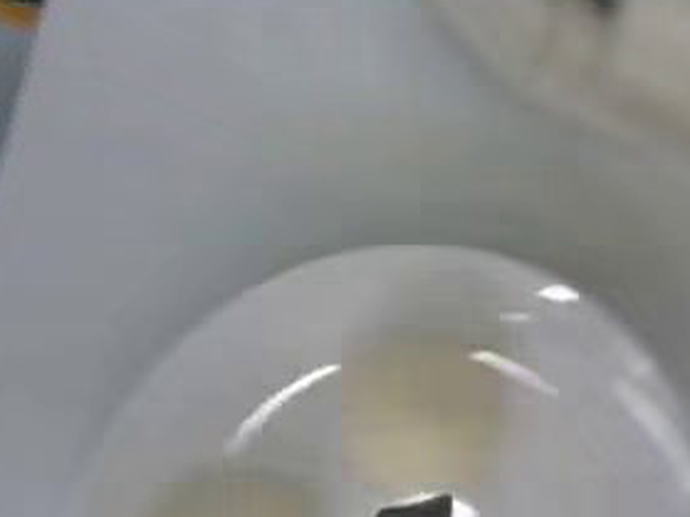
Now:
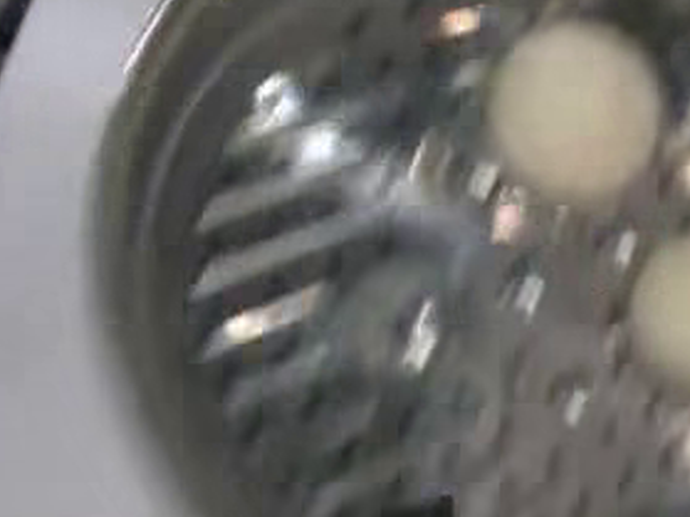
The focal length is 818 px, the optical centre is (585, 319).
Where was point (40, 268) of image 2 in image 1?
out of view
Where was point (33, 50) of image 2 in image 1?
out of view
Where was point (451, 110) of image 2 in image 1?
out of view
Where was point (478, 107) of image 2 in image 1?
out of view
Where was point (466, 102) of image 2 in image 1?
out of view
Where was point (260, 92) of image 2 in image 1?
out of view
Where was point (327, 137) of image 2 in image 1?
out of view
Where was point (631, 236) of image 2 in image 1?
out of view
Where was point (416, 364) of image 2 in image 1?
out of view
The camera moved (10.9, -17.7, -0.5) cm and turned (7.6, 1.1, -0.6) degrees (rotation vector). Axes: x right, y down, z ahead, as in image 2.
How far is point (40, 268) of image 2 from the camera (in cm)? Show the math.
Same point in image 1: out of view, so can't triangulate
Depth ~ 41.8 cm
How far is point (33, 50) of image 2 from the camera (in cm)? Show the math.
Same point in image 1: out of view, so can't triangulate
Depth ~ 42.8 cm
